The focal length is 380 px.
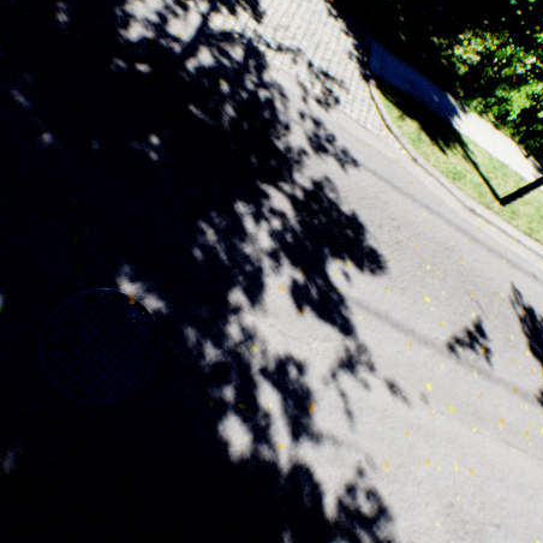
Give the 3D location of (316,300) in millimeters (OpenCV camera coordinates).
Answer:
(598, 403, 5355)

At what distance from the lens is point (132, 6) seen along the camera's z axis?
581cm

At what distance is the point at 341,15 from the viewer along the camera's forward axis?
29.1ft

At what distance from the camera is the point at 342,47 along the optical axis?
8239 mm

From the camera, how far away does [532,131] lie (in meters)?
11.0

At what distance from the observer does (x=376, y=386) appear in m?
5.30

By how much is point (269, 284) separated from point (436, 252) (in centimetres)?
357

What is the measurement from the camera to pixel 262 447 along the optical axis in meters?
4.24

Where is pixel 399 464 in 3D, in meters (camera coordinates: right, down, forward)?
(1.58, 2.42, 5.02)

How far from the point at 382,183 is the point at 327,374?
150 inches

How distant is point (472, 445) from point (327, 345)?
8.62ft

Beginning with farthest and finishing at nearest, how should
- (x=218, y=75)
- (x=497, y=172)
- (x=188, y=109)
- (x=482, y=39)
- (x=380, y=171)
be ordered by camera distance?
(x=482, y=39)
(x=497, y=172)
(x=380, y=171)
(x=218, y=75)
(x=188, y=109)

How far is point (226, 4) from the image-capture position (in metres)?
6.92

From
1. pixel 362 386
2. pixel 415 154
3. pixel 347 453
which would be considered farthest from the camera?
pixel 415 154

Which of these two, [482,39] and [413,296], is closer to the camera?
[413,296]

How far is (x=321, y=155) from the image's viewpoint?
6.59 m

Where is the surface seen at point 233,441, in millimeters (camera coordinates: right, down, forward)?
(-417, 1809, 4108)

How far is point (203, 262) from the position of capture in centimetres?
473

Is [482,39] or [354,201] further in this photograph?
[482,39]

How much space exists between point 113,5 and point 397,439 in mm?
7428

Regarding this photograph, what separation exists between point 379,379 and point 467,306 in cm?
260

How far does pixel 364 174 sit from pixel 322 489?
4.99 metres

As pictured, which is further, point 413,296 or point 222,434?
point 413,296
